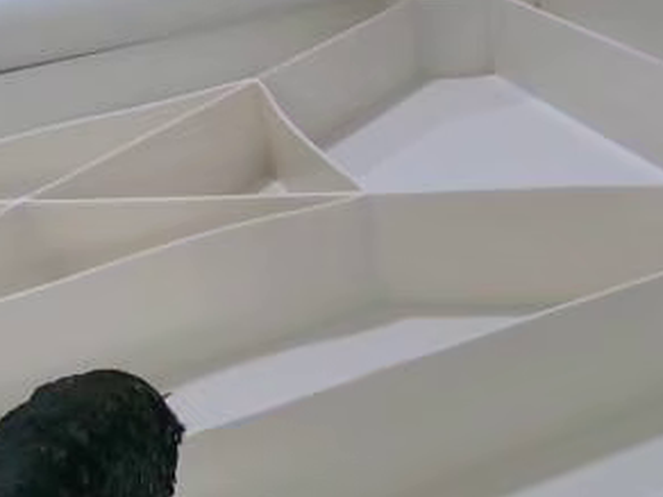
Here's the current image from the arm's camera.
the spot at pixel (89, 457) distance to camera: 8.1 cm
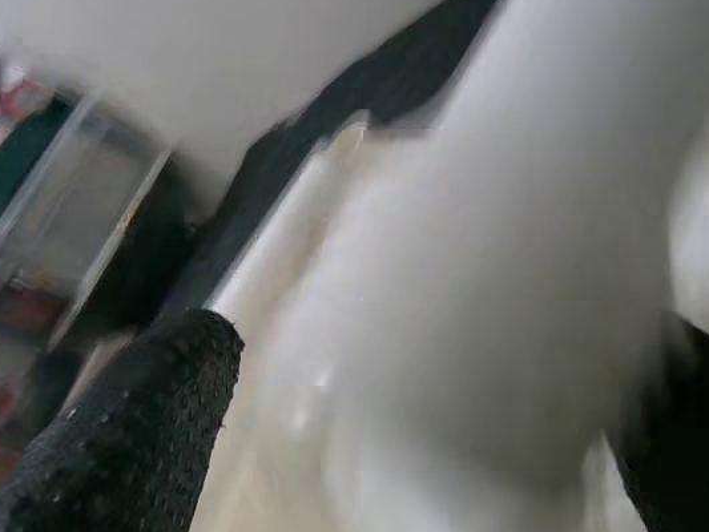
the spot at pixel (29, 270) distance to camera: 86.6 cm
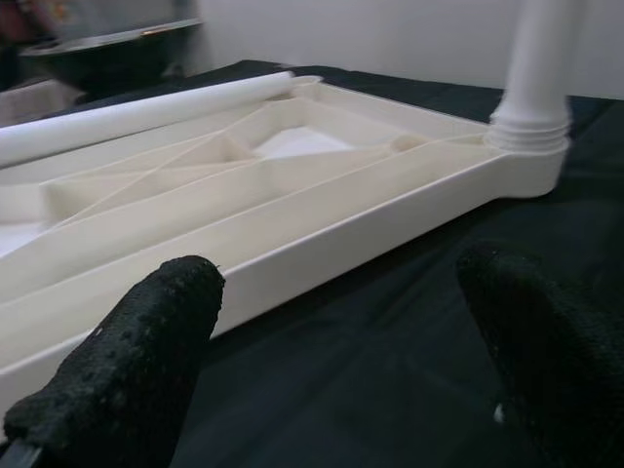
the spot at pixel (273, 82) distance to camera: 42.5 cm
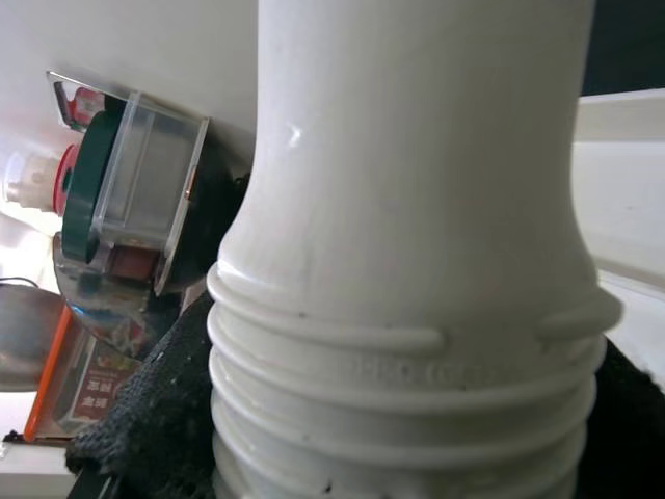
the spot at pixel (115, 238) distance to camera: 84.8 cm
